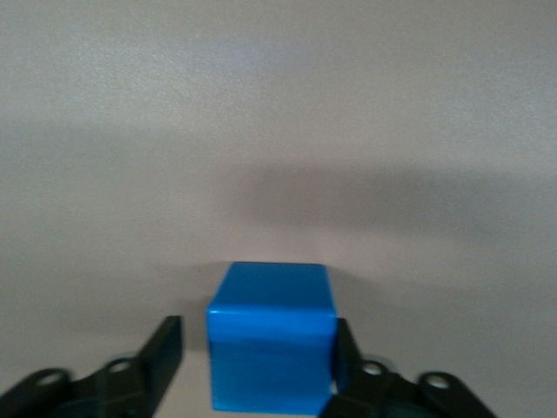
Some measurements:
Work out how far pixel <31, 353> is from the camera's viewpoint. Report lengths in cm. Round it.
19 cm

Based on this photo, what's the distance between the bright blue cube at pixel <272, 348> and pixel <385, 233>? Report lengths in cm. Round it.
8 cm

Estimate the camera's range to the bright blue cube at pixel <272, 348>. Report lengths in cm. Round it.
13 cm

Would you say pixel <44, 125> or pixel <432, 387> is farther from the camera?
Pixel <44, 125>

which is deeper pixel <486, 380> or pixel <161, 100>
Pixel <486, 380>

